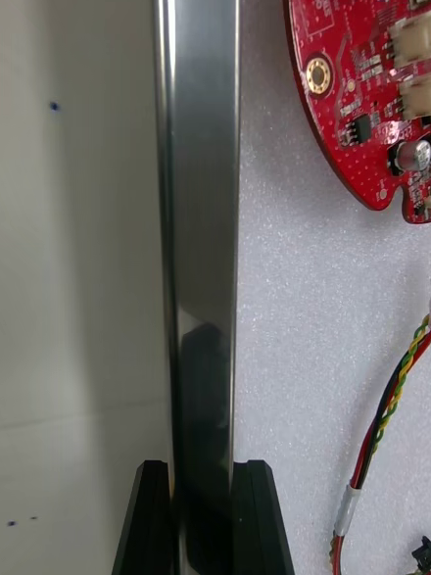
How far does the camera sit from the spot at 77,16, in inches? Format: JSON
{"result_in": 3.1}
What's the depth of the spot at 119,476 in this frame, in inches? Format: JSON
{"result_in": 4.8}
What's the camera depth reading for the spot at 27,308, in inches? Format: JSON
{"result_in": 3.8}
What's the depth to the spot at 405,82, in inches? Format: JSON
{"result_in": 4.3}
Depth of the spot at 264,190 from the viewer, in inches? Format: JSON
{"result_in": 4.3}
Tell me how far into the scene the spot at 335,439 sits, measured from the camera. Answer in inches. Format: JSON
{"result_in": 6.2}
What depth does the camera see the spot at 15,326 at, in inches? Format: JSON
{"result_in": 3.8}
